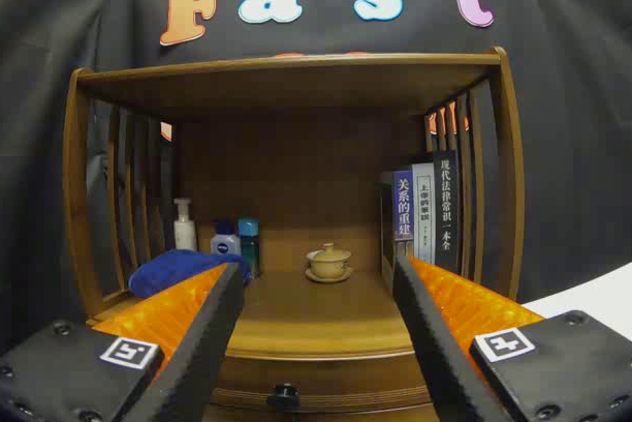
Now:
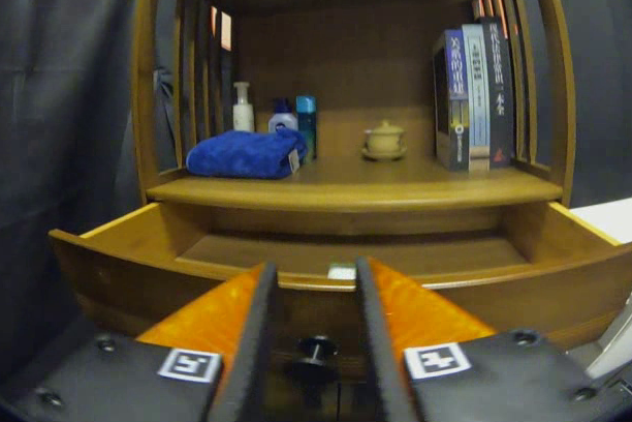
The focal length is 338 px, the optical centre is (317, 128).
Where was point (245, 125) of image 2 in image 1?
[186, 243]
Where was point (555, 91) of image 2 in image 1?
[506, 246]
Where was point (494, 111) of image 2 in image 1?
[439, 247]
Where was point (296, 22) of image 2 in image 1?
[240, 133]
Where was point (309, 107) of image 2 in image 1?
[251, 230]
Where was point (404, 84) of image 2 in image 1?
[351, 201]
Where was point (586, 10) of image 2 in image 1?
[538, 94]
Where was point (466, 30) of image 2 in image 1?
[416, 170]
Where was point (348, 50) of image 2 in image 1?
[292, 167]
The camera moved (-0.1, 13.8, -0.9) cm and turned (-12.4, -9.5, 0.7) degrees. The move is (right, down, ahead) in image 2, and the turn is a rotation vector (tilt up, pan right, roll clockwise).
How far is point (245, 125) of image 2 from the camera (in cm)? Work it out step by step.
Same point in image 1: (186, 243)
Lens distortion: too large to triangulate
Estimated depth ≈ 73.7 cm
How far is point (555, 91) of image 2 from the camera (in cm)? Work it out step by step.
Same point in image 1: (506, 246)
Lens distortion: too large to triangulate
Estimated depth ≈ 33.3 cm
